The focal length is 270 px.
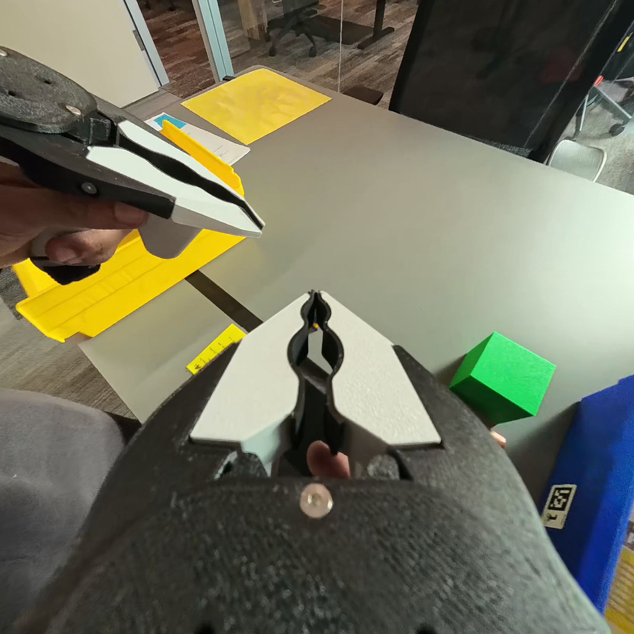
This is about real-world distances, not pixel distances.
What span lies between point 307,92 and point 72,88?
0.692 meters

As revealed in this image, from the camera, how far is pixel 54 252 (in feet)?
0.548

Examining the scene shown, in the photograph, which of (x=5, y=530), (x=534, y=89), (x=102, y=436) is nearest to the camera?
(x=5, y=530)

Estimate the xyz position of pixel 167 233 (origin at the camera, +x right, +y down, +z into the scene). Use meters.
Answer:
(-0.100, -0.056, 0.178)

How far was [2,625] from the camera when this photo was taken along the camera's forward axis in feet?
0.501

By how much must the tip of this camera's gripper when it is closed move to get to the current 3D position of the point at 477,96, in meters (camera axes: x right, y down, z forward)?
(0.429, -0.576, 0.560)

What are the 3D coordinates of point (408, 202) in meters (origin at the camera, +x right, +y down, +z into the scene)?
(0.161, -0.199, 0.465)

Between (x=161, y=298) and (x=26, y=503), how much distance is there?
0.807ft

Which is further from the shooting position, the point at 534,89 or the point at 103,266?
the point at 534,89

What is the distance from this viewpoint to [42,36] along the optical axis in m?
1.661

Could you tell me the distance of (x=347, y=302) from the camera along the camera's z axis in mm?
372

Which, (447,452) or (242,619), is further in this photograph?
(447,452)

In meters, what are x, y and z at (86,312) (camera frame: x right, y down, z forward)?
(-0.278, -0.006, 0.321)

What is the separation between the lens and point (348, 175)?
19.95 inches

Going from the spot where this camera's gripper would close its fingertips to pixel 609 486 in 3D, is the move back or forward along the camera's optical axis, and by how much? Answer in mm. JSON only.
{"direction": "forward", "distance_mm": 41}

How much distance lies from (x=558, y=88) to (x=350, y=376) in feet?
3.146

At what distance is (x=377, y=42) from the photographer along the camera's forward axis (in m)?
2.654

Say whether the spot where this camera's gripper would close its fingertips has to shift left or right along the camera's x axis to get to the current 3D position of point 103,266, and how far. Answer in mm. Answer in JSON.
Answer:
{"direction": "left", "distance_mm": 238}

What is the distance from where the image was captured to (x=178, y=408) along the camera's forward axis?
0.234ft

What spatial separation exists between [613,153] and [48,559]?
2848 millimetres

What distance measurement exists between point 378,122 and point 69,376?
1.429 metres

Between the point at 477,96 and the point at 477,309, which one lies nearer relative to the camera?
the point at 477,309

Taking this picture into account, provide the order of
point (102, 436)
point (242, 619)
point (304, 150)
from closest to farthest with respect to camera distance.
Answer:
1. point (242, 619)
2. point (102, 436)
3. point (304, 150)

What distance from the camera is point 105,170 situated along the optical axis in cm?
13.1

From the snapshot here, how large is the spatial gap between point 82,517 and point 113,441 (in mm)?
66

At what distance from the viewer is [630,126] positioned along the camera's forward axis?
182.9 centimetres

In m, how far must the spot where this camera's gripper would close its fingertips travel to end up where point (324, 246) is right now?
0.287
